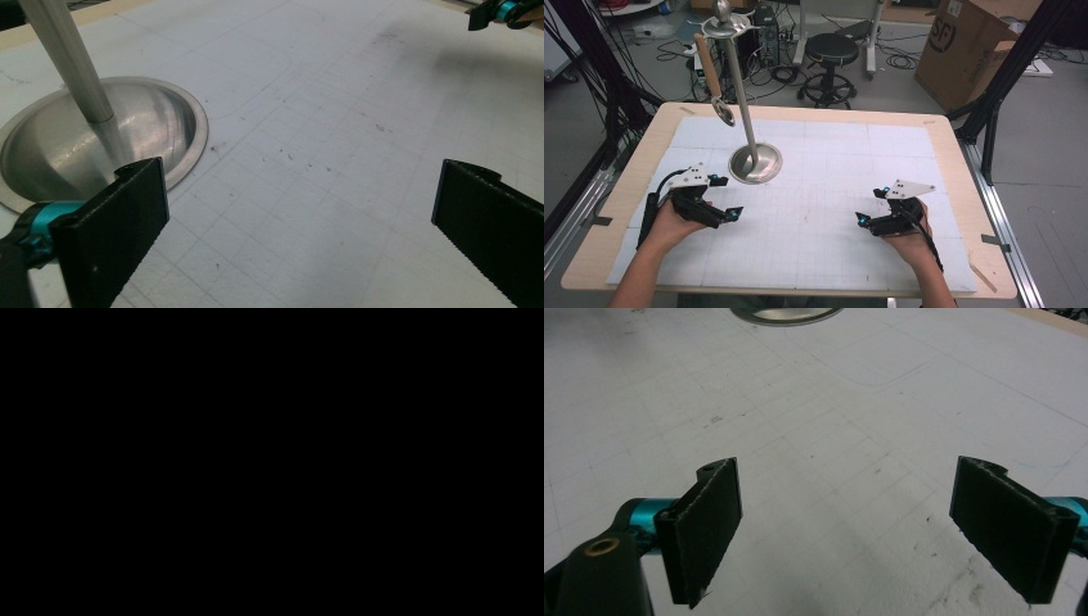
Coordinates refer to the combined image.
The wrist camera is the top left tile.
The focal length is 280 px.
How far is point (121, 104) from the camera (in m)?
0.227
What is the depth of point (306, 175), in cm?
20.4
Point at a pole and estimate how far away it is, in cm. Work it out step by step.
Pixel: (68, 58)
Edges: (55, 64), (85, 48)
Apparent size = √((85 - 55)² + (64 - 48)²) = 34 px
True size ≈ 1.9 cm
Depth = focal length · true size / apparent size = 280 · 1.9 / 34 = 15.6 cm
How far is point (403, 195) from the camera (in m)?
0.201
